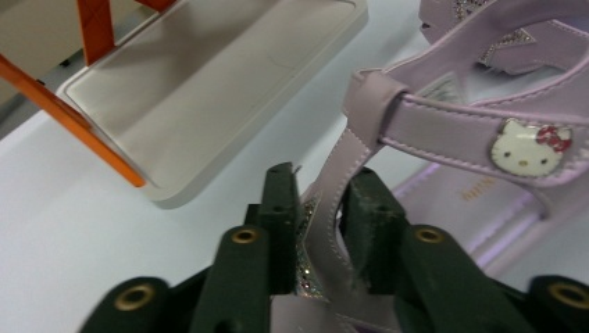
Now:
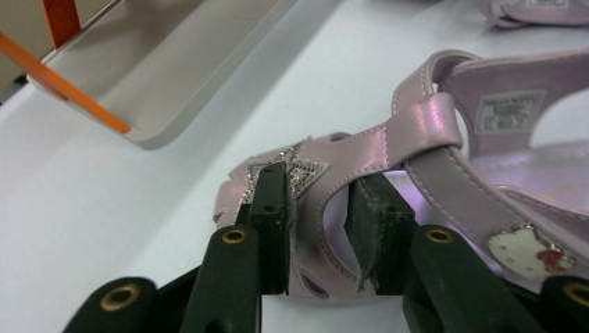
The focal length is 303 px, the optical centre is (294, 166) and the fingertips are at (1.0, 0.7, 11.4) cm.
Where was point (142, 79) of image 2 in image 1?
[166, 120]
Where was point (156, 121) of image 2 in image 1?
[173, 178]
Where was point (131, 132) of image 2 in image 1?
[145, 186]
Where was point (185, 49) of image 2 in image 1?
[215, 90]
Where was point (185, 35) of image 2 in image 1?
[217, 72]
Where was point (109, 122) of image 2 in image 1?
[121, 171]
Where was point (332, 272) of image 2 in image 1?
out of view
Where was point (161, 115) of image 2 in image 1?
[180, 171]
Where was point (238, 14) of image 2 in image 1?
[276, 57]
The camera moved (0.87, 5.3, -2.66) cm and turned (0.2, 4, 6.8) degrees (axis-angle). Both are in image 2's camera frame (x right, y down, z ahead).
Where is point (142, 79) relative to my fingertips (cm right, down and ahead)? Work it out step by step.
In image 1: (166, 120)
Lens distortion: small
Corrected for the turn = (166, 120) rotated by (-0.2, -4, -6.8) degrees = (136, 137)
Disparity in y = 137 − 79 = 58 px
Pixels from centre = 137 − 166 = -29 px
Depth = (focal length × move down − pixels from centre × move ahead) / disparity = (303 × 5.3 − (-29) × (-2.66)) / 58 = (1605.9 − 77.14) / 58 = 1528.76 / 58 = 26.4 cm
Right of the camera ≈ -13.4 cm
Down from the camera ≈ -7.7 cm
From the fingertips = (right, down, depth) − fingertips = (-13.4, -7.7, 26.4) − (1.0, 0.7, 11.4) = (-14.4, -8.4, 15.0) cm
Between the fingers? no
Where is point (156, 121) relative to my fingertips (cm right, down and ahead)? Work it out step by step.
In image 1: (173, 178)
Lens distortion: small
Corrected for the turn = (173, 178) rotated by (-0.2, -4, -6.8) degrees = (150, 195)
Disparity in y = 195 − 121 = 74 px
Pixels from centre = 195 − 166 = 29 px
Depth = (focal length × move down − pixels from centre × move ahead) / disparity = (303 × 5.3 − 29 × (-2.66)) / 74 = (1605.9 − (-77.14)) / 74 = 1683.04 / 74 = 22.7 cm
Right of the camera ≈ -10.5 cm
Down from the camera ≈ -3.5 cm
From the fingertips = (right, down, depth) − fingertips = (-10.5, -3.5, 22.7) − (1.0, 0.7, 11.4) = (-11.5, -4.2, 11.3) cm
Between the fingers? no
